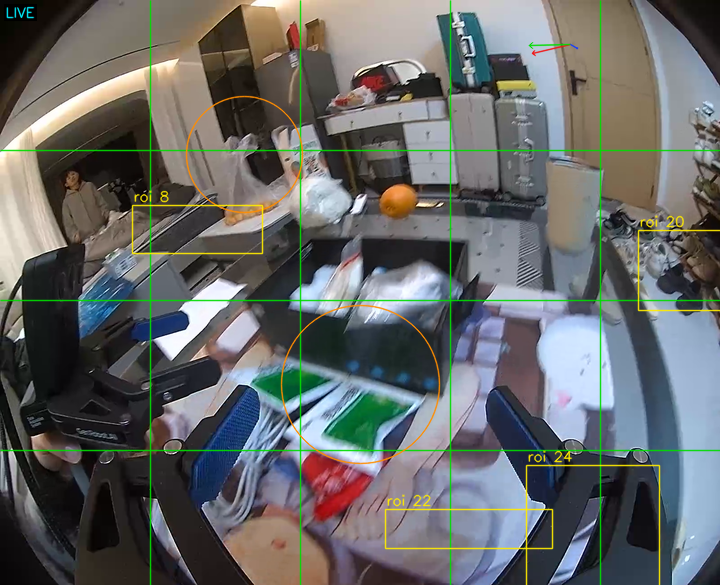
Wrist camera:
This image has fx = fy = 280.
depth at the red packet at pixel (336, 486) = 15 centimetres.
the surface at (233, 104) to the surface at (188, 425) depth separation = 174 centimetres.
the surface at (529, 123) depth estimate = 120 centimetres.
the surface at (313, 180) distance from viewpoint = 52 centimetres.
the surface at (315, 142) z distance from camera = 113 centimetres.
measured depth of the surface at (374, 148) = 188 centimetres.
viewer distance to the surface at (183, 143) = 235 centimetres.
